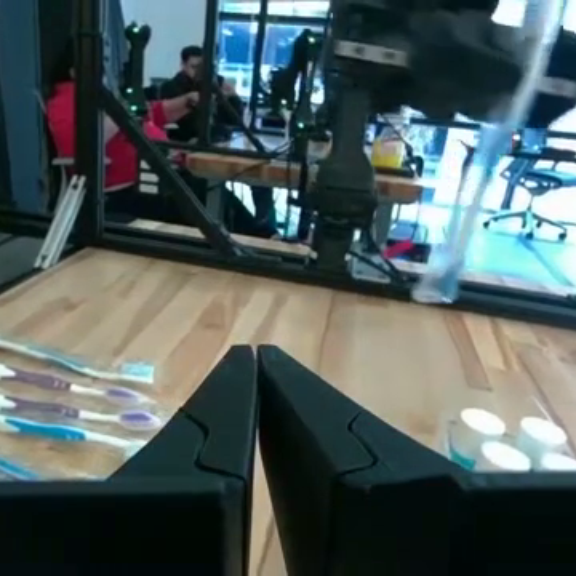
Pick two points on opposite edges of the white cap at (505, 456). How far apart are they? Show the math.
Physical span ≈ 2.5 cm
Edge pixels: (479, 456), (527, 456)
Apparent span = 527 − 479 = 48 px
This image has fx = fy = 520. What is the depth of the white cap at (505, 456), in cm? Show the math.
Distance = focal length × physical span ÷ apparent span = 520 × 2.5 ÷ 48 = 27.1 cm
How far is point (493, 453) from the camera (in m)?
0.257
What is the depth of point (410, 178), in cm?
167.5
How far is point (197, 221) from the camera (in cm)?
74.3
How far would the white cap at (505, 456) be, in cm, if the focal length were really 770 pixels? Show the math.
Distance = focal length × physical span ÷ apparent span = 770 × 2.5 ÷ 48 = 40.1 cm
